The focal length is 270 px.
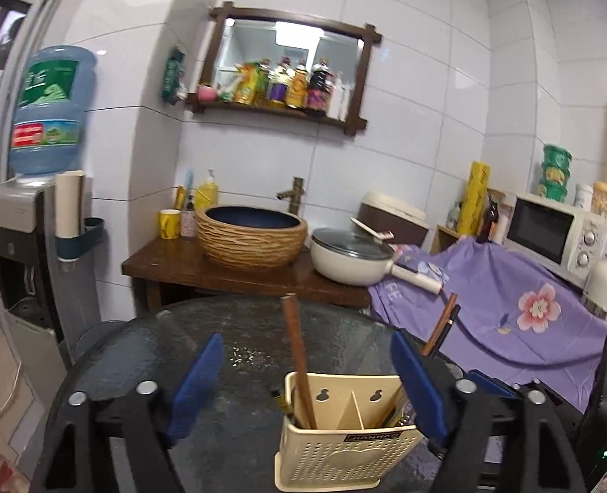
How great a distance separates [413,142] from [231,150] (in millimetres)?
833

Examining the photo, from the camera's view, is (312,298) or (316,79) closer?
(312,298)

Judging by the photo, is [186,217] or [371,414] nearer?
[371,414]

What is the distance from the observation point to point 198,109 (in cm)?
97.8

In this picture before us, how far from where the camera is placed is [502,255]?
821 mm

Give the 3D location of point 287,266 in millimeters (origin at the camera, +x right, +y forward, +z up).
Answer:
(-56, 915, -66)

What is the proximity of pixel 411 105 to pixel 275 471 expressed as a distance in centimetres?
137.4

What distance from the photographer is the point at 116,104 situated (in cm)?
60.3

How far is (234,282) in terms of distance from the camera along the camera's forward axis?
2.441 feet

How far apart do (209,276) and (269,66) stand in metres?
0.876

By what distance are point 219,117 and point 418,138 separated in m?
0.910

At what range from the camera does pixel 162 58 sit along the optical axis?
638mm

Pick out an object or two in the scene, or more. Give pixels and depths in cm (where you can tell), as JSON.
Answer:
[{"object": "cream perforated plastic utensil basket", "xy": [344, 462], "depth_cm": 19.5}, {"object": "brown wooden chopstick", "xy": [295, 352], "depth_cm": 22.5}, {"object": "round dark textured-glass table", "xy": [133, 361]}]

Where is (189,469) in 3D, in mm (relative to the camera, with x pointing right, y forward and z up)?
(-141, 220, -267)

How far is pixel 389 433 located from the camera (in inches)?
7.09

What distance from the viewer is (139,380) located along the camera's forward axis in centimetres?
33.3

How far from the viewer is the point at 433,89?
1.056m

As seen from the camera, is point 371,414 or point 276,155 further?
point 276,155
